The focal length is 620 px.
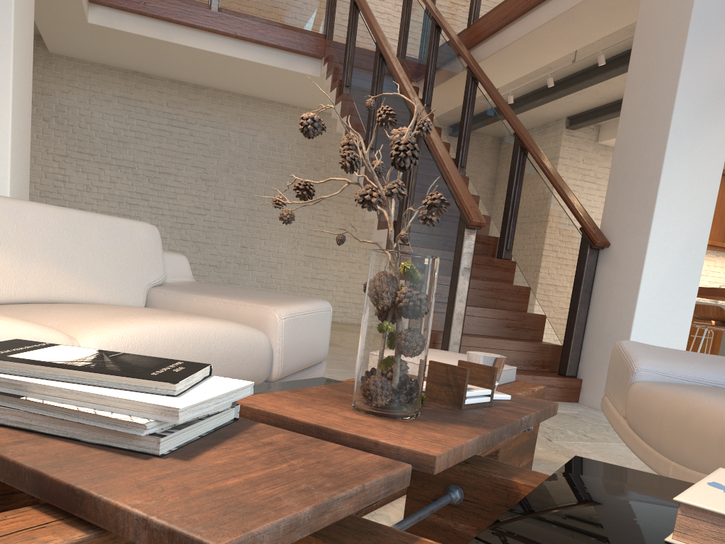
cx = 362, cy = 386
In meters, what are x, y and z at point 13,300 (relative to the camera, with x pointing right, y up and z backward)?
(-1.18, 0.29, -2.08)

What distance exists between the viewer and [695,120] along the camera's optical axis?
139 inches

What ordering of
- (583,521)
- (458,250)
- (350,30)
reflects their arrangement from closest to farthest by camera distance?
(583,521) < (458,250) < (350,30)

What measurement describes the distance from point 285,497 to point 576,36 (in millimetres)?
5839

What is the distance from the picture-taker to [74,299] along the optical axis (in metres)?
2.28

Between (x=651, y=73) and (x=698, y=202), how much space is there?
82 cm

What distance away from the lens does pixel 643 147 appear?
3678 millimetres

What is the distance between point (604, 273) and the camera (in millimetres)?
3924

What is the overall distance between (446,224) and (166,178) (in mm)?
5396

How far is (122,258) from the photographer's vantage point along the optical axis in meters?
2.48

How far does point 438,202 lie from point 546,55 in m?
5.79

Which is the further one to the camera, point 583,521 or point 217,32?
point 217,32

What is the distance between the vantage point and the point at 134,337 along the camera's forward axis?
67.5 inches

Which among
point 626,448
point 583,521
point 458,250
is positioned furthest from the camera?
point 458,250

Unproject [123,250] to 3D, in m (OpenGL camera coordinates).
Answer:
(-0.96, 0.55, -2.49)

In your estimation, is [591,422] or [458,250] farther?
[458,250]

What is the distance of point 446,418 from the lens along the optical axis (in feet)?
3.62

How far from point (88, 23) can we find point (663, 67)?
5.59m

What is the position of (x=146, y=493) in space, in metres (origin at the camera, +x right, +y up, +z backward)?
(-0.20, -0.10, -0.59)

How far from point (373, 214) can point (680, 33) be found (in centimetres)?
243

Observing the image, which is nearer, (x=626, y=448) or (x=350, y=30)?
(x=626, y=448)

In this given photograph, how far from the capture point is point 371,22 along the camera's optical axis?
18.1 ft

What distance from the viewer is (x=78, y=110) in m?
7.58
